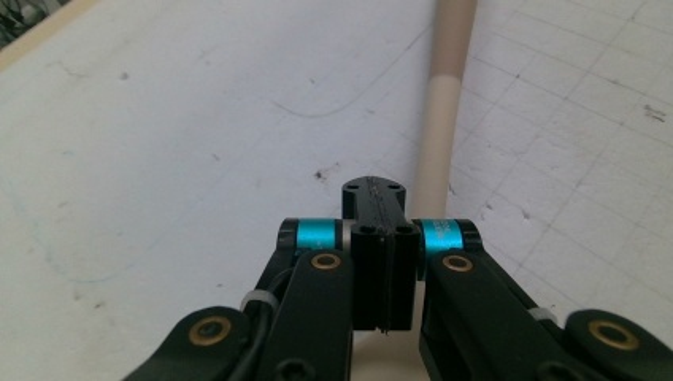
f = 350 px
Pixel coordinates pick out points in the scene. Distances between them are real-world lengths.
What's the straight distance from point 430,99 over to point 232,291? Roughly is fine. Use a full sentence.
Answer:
The estimated distance from point 232,291 to point 430,99 is 13 centimeters.
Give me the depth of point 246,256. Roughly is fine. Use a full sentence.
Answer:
Seen from the camera, point 246,256 lies at a depth of 15 centimeters.
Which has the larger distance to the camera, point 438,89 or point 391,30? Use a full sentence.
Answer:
Comparing how far point 438,89 and point 391,30 are from the camera, the farther is point 391,30.
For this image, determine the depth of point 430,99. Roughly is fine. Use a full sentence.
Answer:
In this image, the depth of point 430,99 is roughly 17 centimeters.
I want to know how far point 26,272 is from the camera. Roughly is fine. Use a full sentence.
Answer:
The camera sees point 26,272 at a depth of 17 centimeters.
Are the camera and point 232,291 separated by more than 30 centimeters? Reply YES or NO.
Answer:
NO.
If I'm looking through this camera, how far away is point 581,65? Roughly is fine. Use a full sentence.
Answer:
Looking through the camera, point 581,65 is about 16 centimeters away.
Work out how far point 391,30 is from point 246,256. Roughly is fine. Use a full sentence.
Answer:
Taking depth into account, point 391,30 and point 246,256 are 14 centimeters apart.
